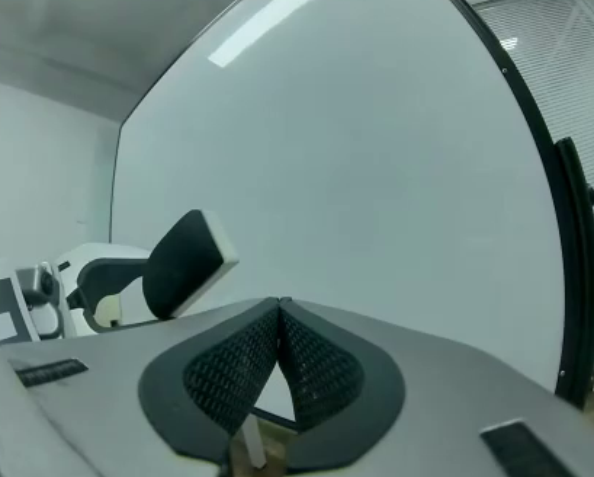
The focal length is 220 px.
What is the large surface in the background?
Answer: A whiteboard with a dark frame
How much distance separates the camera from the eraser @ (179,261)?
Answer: ~0.16 m.
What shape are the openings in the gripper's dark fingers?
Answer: They look like rounded teardrops with a textured pattern inside.
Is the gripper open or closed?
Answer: The gripper looks closed, with its fingertips meeting.
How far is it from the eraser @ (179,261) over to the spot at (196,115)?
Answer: ~0.38 m.
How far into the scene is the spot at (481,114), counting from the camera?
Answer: ~0.16 m.
